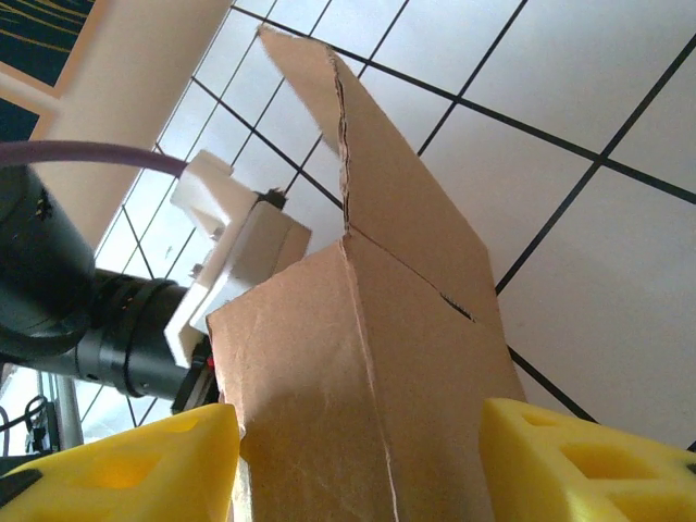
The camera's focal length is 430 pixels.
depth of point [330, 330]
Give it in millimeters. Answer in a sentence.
It's 86 millimetres away.

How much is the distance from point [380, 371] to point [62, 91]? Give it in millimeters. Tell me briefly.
About 676 millimetres apart.

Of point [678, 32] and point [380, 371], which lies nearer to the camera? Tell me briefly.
Going with point [380, 371].

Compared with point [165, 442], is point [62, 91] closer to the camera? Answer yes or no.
No.

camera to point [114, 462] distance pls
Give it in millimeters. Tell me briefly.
Roughly 71 millimetres.

